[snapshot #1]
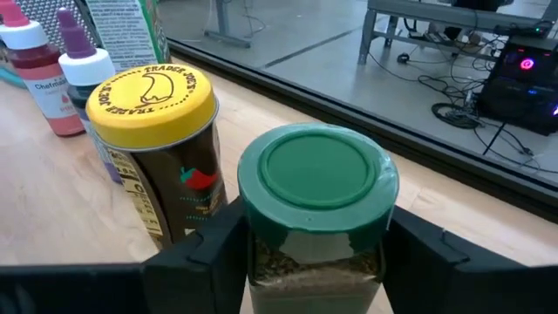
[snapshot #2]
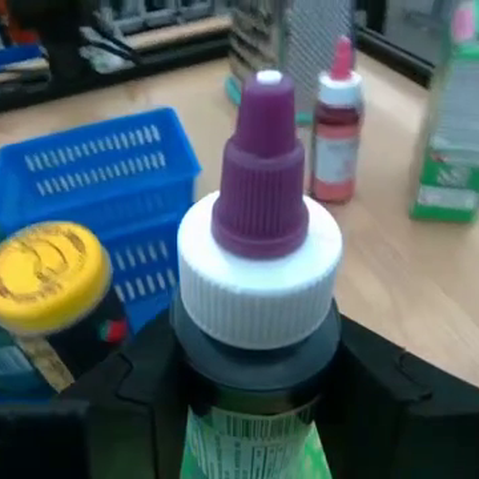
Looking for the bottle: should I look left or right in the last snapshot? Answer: right
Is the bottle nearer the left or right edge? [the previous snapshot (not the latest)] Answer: left
